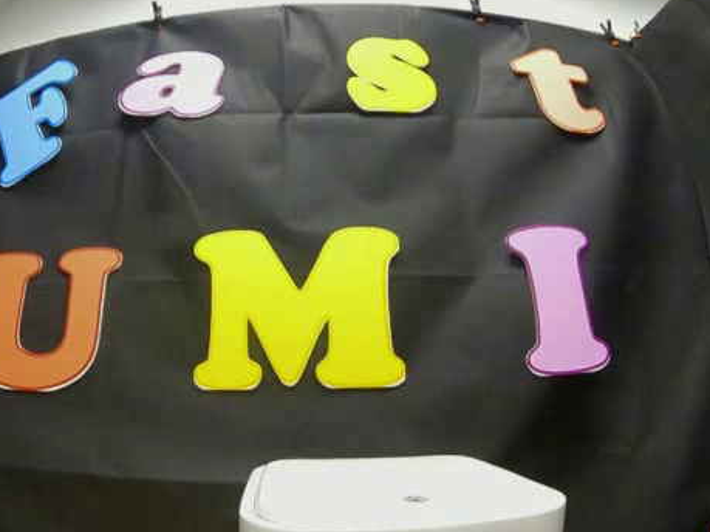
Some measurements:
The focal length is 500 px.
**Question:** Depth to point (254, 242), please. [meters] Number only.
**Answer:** 0.886

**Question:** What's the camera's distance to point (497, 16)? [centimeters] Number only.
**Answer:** 114.4

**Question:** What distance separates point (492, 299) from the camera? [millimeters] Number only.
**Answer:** 881

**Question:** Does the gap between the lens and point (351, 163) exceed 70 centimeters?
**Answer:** Yep.

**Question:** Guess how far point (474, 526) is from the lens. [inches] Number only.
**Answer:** 8.8

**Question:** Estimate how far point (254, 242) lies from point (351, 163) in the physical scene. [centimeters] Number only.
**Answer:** 26.8

